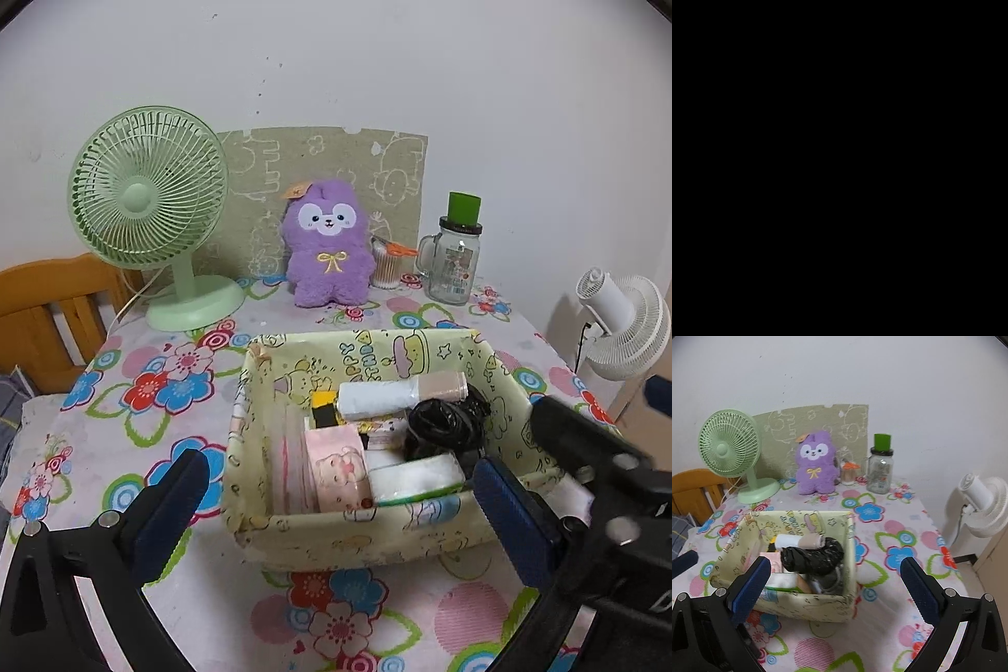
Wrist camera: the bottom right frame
Q: what depth is pixel (771, 551) at
A: Roughly 10 inches.
Q: How far back from the lens is the flowered cloth located at (901, 516)?
A: About 16 inches.
Q: Can you estimate how far pixel (958, 506) is from the flowered cloth located at (901, 516)?
A: That's roughly 22 inches.
Q: Would you say pixel (958, 506) sits under 60 inches away from the camera?
A: Yes
Q: I'd like the distance from the camera to pixel (832, 397).
A: I'd estimate 18 inches.
Q: How far does the camera sit from pixel (844, 624)?
A: Maybe 7 inches.
Q: Can you tell how far pixel (947, 419) is from the camera?
A: It's roughly 19 inches from the lens.
Q: What is the depth value of pixel (815, 450)?
A: It's 19 inches away.
